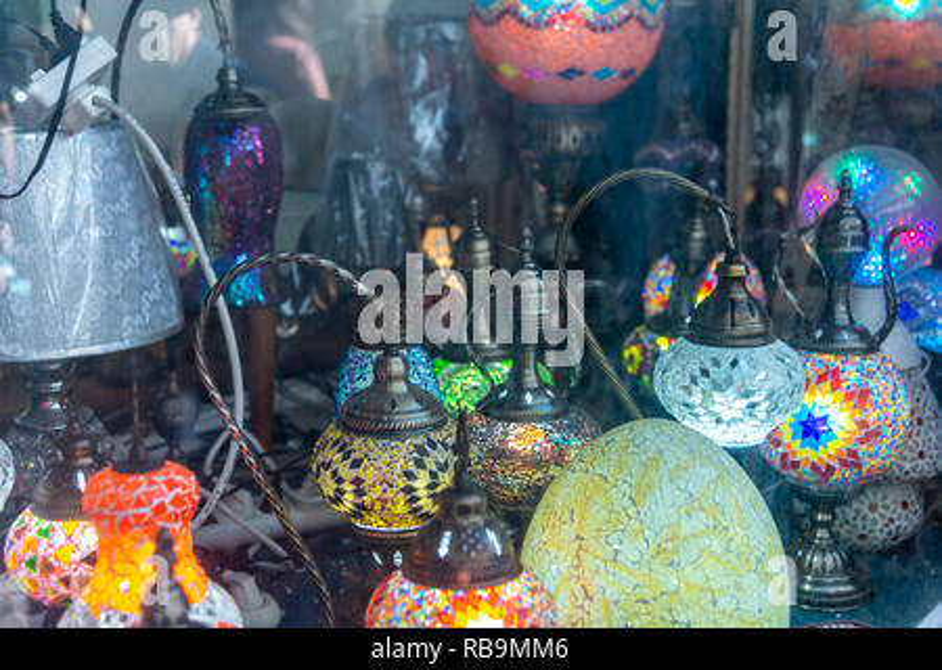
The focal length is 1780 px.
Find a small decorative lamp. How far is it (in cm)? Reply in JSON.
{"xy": [838, 411], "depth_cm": 131.4}
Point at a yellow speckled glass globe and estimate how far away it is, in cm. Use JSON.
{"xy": [658, 537], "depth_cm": 111.5}
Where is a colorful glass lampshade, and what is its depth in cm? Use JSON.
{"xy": [524, 421], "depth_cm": 130.4}
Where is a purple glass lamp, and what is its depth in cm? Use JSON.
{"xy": [239, 216], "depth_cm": 144.8}
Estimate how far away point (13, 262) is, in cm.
127.3
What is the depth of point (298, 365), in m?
1.850
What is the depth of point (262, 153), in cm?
144.0
